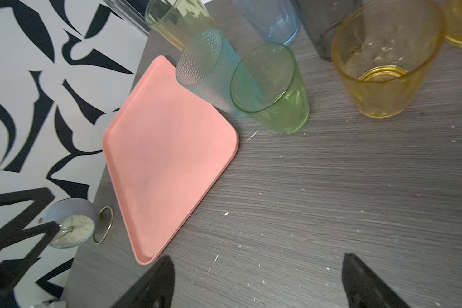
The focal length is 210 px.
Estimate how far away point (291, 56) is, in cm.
22.1
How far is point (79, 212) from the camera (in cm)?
40.3
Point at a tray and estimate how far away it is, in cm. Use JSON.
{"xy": [170, 143], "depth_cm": 42.5}
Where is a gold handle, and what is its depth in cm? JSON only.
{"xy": [95, 241], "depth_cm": 45.0}
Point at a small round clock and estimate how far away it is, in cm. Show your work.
Position in the image: (73, 213)
Edge pixels: (75, 197), (81, 243)
Size in the image = sqrt((81 - 75)^2 + (243 - 197)^2) = 46 px
Real size: about 8.7 cm
Depth = focal length * real size / size in the image = 210 * 8.7 / 46 = 39.7 cm
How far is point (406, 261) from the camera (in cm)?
19.5
